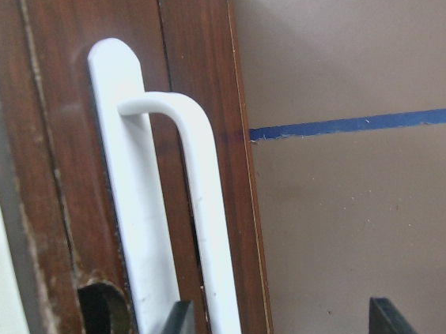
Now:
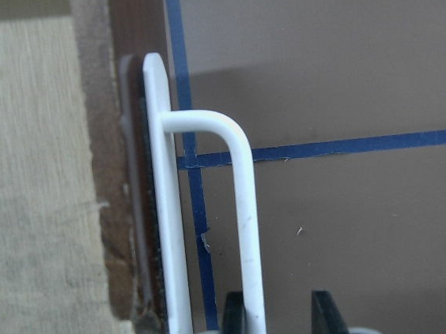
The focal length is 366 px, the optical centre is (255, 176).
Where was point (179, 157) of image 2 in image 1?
out of view
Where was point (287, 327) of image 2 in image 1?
out of view
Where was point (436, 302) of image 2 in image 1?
out of view
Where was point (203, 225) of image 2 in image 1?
out of view
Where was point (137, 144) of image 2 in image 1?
moved
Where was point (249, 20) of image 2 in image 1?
out of view
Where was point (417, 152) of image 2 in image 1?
out of view
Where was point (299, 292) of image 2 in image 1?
out of view
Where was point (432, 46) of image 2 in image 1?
out of view
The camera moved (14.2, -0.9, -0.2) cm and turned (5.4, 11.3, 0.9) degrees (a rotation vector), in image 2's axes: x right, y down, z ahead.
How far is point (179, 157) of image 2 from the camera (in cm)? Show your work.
Match in image 1: out of view, so can't triangulate
Depth ≈ 27.4 cm
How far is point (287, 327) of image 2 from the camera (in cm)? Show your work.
Match in image 1: out of view, so can't triangulate
Depth ≈ 27.7 cm
